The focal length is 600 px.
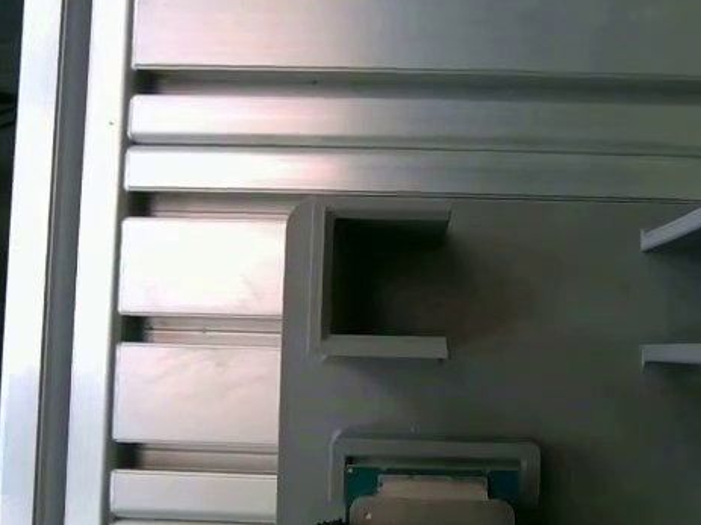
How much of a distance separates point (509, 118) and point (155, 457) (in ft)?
0.509

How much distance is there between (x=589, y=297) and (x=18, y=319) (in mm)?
178

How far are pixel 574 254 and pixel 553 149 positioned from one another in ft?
0.117

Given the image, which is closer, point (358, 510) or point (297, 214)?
point (358, 510)

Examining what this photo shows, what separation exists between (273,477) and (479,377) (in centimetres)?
7.0

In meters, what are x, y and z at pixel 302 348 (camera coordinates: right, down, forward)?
(-0.014, 0.026, 0.181)

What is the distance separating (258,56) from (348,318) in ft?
0.303

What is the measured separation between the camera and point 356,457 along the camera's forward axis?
0.163 meters

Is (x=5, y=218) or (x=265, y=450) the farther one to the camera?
(x=5, y=218)

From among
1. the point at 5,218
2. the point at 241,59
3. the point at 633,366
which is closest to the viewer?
the point at 633,366

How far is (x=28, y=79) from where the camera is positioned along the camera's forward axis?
0.675 feet

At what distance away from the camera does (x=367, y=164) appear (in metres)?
0.193

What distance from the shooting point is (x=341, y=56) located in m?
0.198

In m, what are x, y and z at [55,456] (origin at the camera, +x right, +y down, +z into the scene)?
(-0.093, 0.061, 0.191)

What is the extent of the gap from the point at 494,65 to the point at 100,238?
0.449 feet

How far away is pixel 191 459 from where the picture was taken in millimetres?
188

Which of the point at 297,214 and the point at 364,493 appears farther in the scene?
the point at 297,214

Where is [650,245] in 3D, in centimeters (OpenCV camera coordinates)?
(8.7, -0.5, 16.9)

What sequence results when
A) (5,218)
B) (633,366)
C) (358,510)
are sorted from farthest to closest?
1. (5,218)
2. (633,366)
3. (358,510)

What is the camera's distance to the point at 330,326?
0.145 metres

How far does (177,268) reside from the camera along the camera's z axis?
0.194 metres

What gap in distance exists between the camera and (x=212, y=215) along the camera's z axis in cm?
19.9

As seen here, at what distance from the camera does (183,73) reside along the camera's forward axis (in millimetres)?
204
